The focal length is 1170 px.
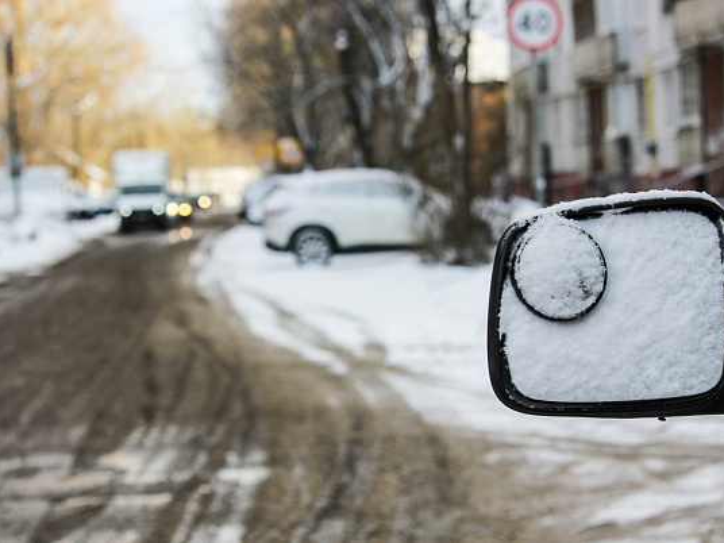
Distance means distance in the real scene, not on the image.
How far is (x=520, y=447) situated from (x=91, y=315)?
335 inches

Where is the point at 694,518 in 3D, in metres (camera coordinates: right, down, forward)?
(1.35, 1.00, 4.72)

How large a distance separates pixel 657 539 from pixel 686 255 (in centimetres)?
333

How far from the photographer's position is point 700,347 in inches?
53.6

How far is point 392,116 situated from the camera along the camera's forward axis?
3095 centimetres

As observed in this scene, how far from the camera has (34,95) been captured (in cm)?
6097

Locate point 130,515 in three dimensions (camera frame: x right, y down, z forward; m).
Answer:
(-1.01, 1.06, 5.09)

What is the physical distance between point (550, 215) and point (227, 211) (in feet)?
238

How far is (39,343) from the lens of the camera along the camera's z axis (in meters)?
11.2

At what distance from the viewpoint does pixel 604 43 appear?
30765 millimetres

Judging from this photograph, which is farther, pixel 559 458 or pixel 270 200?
pixel 270 200

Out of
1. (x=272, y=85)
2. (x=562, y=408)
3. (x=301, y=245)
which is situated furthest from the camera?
(x=272, y=85)

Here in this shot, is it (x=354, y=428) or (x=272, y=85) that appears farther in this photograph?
(x=272, y=85)

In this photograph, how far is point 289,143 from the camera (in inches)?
1584

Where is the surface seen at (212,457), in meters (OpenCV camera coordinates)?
(-0.79, 0.99, 6.20)

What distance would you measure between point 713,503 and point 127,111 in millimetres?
71620

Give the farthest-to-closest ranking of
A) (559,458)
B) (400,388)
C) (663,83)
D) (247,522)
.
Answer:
(663,83) → (400,388) → (559,458) → (247,522)

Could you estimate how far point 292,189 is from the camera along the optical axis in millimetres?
20260

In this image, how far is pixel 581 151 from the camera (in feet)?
112

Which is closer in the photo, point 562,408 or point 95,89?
point 562,408

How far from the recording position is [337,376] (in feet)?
29.5

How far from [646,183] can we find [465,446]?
1414cm

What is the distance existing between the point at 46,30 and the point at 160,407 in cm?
5159
